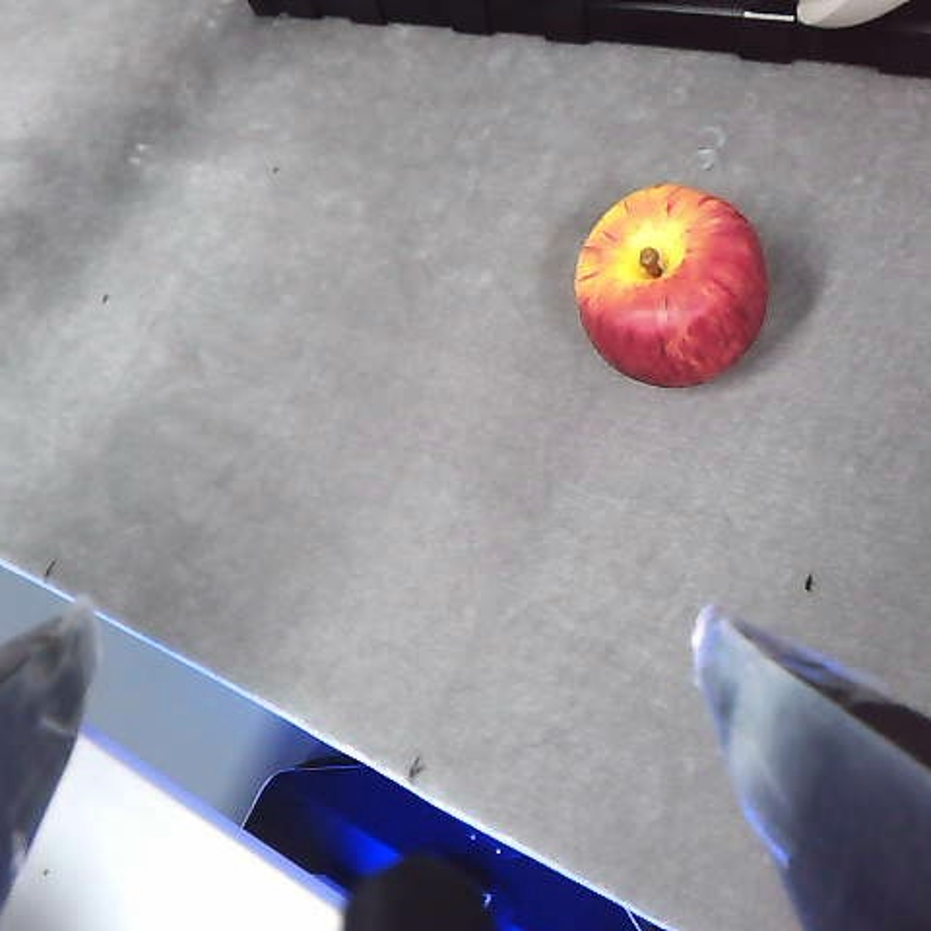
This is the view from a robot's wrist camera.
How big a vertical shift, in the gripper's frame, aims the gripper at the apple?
I'd say 18 mm up.
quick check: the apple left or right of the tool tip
My answer: right.
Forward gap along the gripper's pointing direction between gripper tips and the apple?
Still 198 mm.
